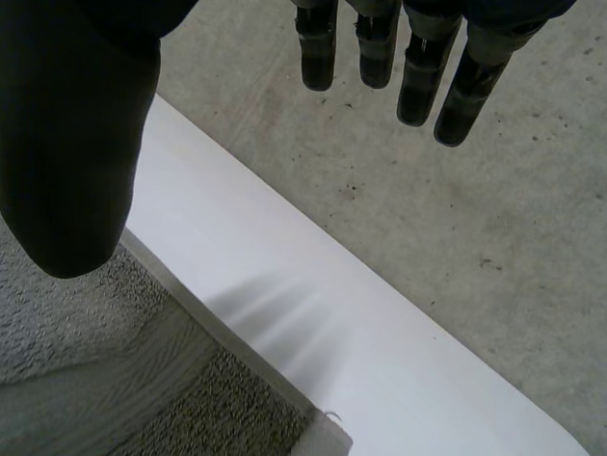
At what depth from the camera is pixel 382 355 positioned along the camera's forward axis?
1.194ft

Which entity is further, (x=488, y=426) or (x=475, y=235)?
(x=475, y=235)

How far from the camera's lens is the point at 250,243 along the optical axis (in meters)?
0.399

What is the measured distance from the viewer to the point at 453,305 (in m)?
0.520

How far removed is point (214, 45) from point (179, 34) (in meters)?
0.074

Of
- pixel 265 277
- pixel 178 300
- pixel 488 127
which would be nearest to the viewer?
pixel 178 300

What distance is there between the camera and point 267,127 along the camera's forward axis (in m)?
0.590

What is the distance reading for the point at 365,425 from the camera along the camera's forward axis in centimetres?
26.7

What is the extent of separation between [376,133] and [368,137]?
0.039 ft

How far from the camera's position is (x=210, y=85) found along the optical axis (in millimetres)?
618

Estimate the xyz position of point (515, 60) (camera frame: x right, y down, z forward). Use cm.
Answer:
(26.0, -20.5, 45.9)

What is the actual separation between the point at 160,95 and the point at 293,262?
42.8cm

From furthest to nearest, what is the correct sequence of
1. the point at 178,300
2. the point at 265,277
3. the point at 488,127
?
1. the point at 488,127
2. the point at 265,277
3. the point at 178,300

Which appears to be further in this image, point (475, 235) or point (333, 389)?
point (475, 235)

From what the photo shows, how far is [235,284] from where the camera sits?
1.068ft

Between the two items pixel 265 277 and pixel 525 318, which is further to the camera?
pixel 525 318

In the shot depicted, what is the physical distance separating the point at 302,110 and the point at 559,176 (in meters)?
0.350

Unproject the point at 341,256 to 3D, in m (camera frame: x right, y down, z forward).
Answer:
(0.052, 0.040, 0.523)

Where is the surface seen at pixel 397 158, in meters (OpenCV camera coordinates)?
(0.130, -0.096, 0.524)

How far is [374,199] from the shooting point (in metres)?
0.542

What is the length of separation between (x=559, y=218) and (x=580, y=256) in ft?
0.173

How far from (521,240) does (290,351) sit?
1.156 feet

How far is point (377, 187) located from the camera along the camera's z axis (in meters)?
0.539
